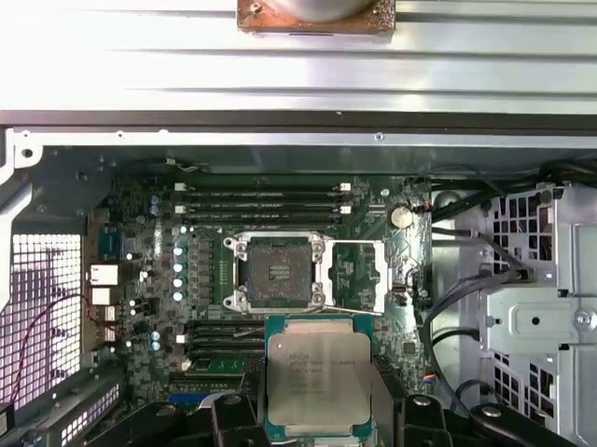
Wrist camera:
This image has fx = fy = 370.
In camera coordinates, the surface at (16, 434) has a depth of 22.5 centimetres.
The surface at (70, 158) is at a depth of 23.8 centimetres.
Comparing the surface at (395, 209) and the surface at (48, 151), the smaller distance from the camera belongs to the surface at (48, 151).
